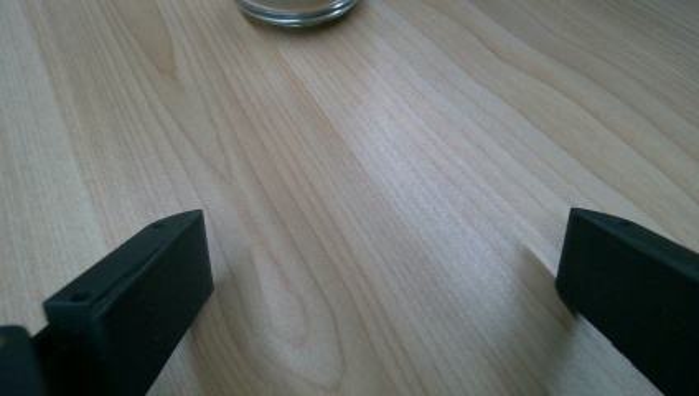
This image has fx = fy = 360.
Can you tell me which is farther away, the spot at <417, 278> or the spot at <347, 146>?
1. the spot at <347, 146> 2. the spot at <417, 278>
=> 1
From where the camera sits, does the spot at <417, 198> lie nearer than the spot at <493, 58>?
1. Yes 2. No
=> 1
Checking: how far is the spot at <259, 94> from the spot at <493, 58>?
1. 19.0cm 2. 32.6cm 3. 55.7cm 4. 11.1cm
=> 4
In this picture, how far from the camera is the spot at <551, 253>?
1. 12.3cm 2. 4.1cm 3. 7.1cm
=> 1
